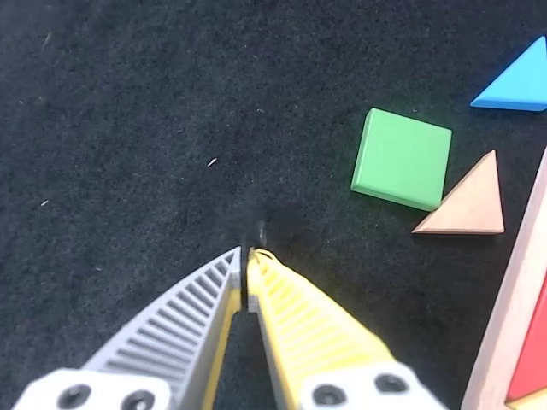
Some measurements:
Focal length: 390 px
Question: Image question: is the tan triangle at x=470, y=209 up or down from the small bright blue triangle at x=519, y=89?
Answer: down

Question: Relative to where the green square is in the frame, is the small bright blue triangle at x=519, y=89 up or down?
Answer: up

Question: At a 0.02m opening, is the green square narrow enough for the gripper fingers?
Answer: no

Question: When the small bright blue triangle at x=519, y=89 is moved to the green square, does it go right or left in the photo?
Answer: left

